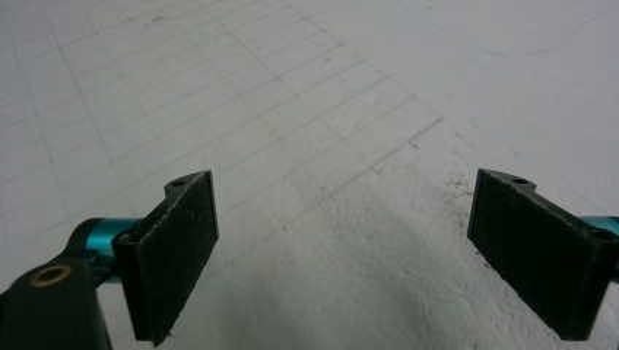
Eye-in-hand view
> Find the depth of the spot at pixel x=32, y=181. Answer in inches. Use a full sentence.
The spot at pixel x=32, y=181 appears at a camera distance of 5.9 in.
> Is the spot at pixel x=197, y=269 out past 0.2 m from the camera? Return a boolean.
false
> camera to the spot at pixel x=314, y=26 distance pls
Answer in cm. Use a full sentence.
Looking through the camera, the spot at pixel x=314, y=26 is about 20.5 cm away.
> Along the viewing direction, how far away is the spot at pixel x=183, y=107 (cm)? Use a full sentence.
The distance from the camera to the spot at pixel x=183, y=107 is 17.1 cm.
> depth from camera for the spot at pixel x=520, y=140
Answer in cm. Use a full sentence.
The camera is separated from the spot at pixel x=520, y=140 by 14.8 cm.
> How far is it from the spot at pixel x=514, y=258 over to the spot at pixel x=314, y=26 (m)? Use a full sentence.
The actual distance between the spot at pixel x=514, y=258 and the spot at pixel x=314, y=26 is close to 0.179 m.
